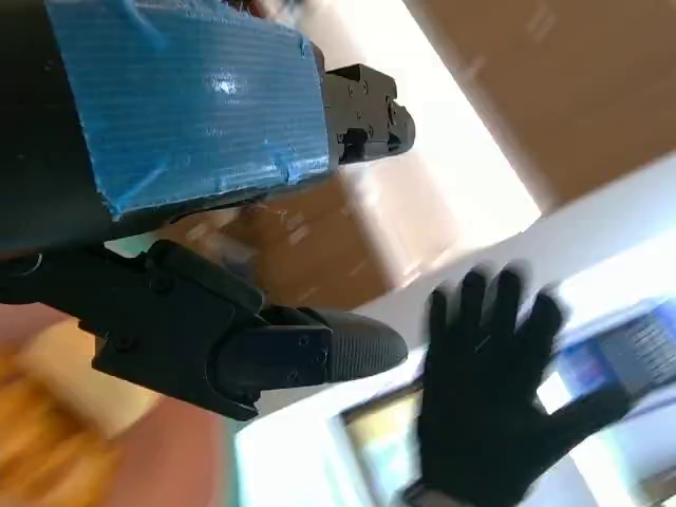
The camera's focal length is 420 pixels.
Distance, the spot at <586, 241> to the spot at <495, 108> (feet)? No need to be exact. 3
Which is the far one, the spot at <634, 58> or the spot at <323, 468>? spot at <634, 58>
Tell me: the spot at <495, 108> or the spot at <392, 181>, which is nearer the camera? spot at <495, 108>
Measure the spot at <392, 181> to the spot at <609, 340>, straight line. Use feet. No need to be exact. 4
